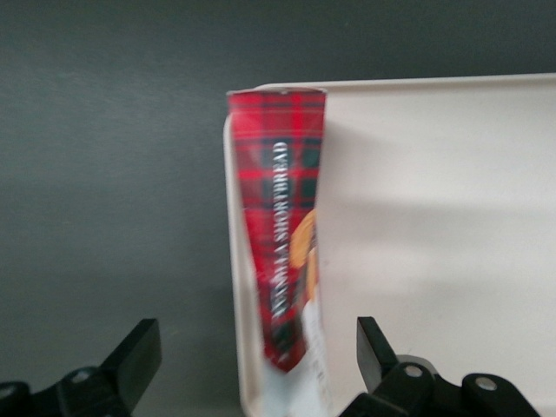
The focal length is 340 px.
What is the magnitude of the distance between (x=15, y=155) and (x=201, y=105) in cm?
13.9

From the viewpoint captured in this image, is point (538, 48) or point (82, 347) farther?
point (82, 347)

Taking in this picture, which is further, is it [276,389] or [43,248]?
[43,248]

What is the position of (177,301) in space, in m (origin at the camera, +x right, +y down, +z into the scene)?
(-0.080, 0.069, 0.261)

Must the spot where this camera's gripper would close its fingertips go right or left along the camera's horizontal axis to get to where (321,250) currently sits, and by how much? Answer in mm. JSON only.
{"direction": "right", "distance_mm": 43}

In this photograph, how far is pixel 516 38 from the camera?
23.5 cm

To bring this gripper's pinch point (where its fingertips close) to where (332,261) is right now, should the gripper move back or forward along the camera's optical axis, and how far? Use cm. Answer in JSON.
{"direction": "forward", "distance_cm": 9.3}

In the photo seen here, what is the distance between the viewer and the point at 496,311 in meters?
0.27

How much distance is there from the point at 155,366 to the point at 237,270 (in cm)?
11.7

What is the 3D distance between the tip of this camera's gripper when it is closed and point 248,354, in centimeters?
12.0

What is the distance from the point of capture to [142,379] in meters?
0.13

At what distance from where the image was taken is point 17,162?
0.24 metres

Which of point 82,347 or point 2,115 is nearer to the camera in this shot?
point 2,115

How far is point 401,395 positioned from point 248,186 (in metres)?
0.09

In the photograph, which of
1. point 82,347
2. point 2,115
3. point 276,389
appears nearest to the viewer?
point 276,389

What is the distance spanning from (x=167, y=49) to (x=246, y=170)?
5.84 inches

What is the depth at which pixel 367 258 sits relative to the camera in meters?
0.26

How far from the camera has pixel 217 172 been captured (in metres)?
0.25

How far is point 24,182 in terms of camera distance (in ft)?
0.80

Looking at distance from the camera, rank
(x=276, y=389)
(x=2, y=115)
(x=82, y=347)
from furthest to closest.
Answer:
1. (x=82, y=347)
2. (x=2, y=115)
3. (x=276, y=389)

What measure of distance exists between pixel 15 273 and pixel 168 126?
163 mm

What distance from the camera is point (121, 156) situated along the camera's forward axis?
0.796ft

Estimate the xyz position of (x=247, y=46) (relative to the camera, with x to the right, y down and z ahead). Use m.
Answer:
(-0.023, -0.116, 0.233)

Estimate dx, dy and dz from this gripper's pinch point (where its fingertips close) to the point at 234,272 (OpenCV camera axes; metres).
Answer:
(-0.023, -0.007, 0.094)

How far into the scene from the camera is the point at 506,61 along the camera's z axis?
0.780 feet

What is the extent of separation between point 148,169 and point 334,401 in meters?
0.23

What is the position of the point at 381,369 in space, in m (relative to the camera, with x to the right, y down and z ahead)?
(0.034, 0.053, 0.112)
